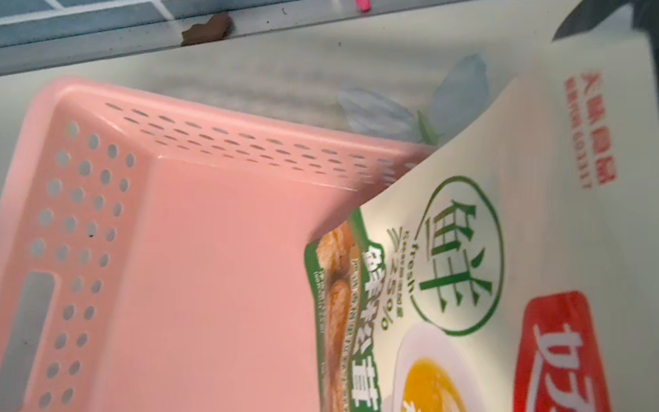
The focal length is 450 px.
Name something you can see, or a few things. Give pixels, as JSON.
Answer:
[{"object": "white-and-green packet", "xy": [463, 301]}]

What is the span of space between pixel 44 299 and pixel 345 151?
0.19 m

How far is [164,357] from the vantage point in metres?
0.31

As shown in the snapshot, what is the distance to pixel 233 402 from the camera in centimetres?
29.5

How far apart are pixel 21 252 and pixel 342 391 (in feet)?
0.56

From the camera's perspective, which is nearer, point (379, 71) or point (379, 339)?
point (379, 339)

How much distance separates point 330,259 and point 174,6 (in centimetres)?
24.4

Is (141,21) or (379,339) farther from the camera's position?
(141,21)

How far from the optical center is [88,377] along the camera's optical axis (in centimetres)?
30.6

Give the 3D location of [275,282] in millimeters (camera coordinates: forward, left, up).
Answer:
(305, 31, -47)

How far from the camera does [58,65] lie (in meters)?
0.38

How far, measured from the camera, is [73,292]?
0.943 ft

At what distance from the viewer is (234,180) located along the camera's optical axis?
12.78 inches

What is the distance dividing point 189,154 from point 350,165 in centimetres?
11.6

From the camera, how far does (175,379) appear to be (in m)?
0.30

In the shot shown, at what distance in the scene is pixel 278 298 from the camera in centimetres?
30.2

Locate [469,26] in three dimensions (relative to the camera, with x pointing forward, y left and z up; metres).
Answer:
(0.323, -0.104, 0.121)

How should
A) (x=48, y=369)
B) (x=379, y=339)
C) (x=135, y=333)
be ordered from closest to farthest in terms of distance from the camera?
(x=379, y=339), (x=48, y=369), (x=135, y=333)
